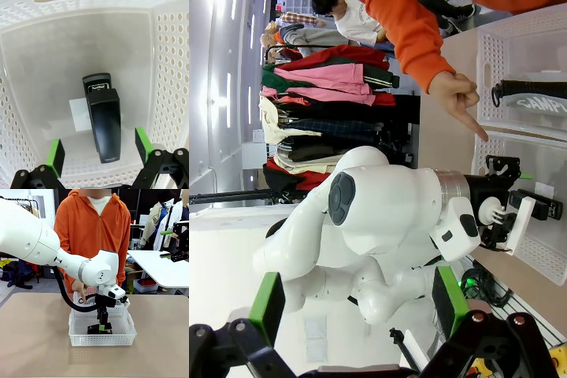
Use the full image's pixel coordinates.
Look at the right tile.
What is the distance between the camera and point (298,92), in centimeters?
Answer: approx. 172 centimeters
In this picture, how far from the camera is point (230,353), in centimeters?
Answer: approx. 8 centimeters
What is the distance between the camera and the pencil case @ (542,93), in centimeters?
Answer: approx. 36 centimeters
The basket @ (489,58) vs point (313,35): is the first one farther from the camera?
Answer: no
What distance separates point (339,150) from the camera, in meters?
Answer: approx. 1.99 meters
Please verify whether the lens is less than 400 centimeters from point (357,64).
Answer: yes
